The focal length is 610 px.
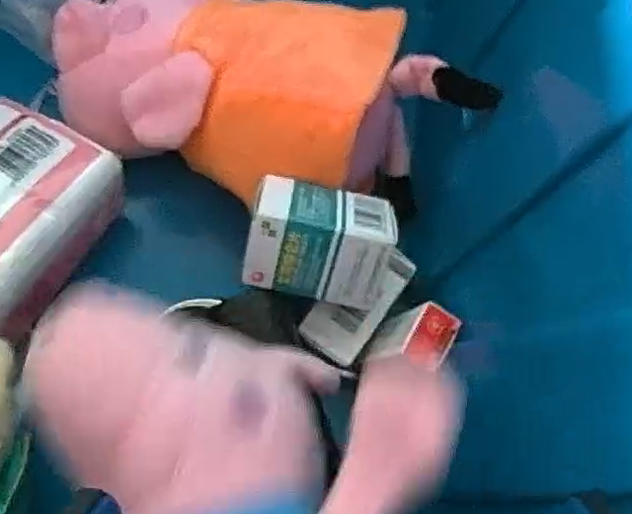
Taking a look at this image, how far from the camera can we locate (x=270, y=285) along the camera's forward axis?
239 mm

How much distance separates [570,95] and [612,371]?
0.305 feet

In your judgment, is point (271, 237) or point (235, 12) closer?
point (271, 237)

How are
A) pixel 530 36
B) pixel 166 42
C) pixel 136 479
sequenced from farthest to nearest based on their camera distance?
pixel 166 42 > pixel 530 36 > pixel 136 479

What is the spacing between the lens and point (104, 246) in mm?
298

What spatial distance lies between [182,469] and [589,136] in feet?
0.51

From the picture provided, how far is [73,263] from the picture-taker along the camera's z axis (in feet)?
0.85

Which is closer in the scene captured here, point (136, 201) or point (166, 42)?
point (166, 42)

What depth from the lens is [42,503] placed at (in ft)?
0.84

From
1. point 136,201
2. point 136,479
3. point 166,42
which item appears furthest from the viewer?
point 136,201

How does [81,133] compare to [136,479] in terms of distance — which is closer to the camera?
[136,479]

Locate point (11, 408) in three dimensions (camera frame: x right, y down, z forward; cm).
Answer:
(-11.8, 5.5, 20.9)

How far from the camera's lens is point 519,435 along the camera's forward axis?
0.18m

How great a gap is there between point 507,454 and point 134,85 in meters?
0.21

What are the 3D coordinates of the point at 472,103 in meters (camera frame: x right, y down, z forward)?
(0.063, -0.064, 0.241)

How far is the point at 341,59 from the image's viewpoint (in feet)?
0.83

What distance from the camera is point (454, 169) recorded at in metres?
0.27

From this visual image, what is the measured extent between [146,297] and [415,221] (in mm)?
138

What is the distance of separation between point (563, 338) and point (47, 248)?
0.20 m

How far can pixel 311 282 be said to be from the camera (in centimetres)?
23.6

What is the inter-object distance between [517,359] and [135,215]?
0.20m

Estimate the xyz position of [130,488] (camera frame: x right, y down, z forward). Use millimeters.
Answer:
(-54, 66, 162)

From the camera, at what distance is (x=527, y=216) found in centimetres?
20.1
